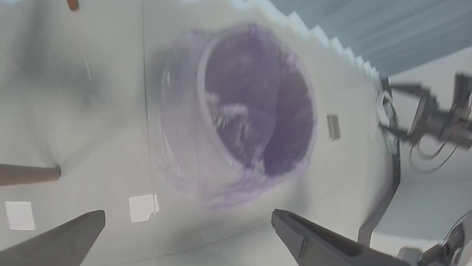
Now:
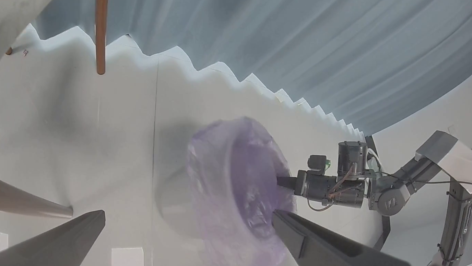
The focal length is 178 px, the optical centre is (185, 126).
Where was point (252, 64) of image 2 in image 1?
out of view
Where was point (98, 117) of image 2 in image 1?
[76, 58]
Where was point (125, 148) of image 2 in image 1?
[112, 89]
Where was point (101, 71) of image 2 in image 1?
[73, 6]
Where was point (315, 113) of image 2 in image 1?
[332, 46]
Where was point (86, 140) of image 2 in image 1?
[65, 88]
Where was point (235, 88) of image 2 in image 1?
[239, 10]
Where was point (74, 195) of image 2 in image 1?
[61, 153]
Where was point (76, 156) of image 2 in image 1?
[57, 108]
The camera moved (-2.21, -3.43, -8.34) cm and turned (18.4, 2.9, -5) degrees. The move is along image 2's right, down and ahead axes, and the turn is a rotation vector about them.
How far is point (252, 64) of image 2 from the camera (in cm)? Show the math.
Same point in image 1: out of view, so can't triangulate
Depth by eye ≈ 66.0 cm
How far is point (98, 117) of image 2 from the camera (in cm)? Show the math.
Same point in image 1: (76, 58)
Lens distortion: too large to triangulate
Depth by eye ≈ 47.3 cm
